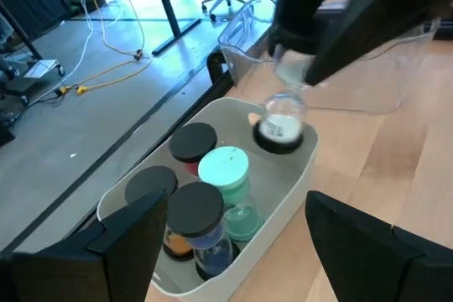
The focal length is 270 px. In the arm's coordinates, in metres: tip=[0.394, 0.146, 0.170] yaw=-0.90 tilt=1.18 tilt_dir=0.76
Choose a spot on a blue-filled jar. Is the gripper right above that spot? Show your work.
Blue-filled jar: at (195, 209)
Where the gripper would land: below the picture
Gap right in the picture: about -0.038 m
Gap up in the picture: about 0.053 m
Picture right, in the arm's axes = (cos(yaw), sin(yaw)) = (cos(-0.90), sin(-0.90)) = (0.622, -0.783)
Picture up, in the arm's axes = (-sin(yaw), cos(yaw)) = (0.783, 0.622)
Move = gap right * picture right + gap up * picture up = -0.038 * (0.622, -0.783) + 0.053 * (0.783, 0.622) = (0.018, 0.063) m
New position = tip + move = (0.394, 0.146) + (0.018, 0.063) = (0.412, 0.209) m
Length of the move = sqrt(0.018^2 + 0.063^2) = 0.066 m
Lined up (within 0.02 m)? 0.066 >= 0.02, so no
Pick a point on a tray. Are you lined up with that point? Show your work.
Tray: at (279, 172)
Where the gripper would land: below the picture
Gap right in the picture: about 0.038 m
Gap up in the picture: about 0.161 m
Picture right, in the arm's axes = (cos(yaw), sin(yaw)) = (cos(-0.90), sin(-0.90)) = (0.622, -0.783)
Picture up, in the arm's axes = (-sin(yaw), cos(yaw)) = (0.783, 0.622)
Move = gap right * picture right + gap up * picture up = 0.038 * (0.622, -0.783) + 0.161 * (0.783, 0.622) = (0.150, 0.070) m
New position = tip + move = (0.394, 0.146) + (0.150, 0.070) = (0.544, 0.216) m
Length of the move = sqrt(0.150^2 + 0.070^2) = 0.166 m
Lined up (within 0.02 m)? 0.166 >= 0.02, so no
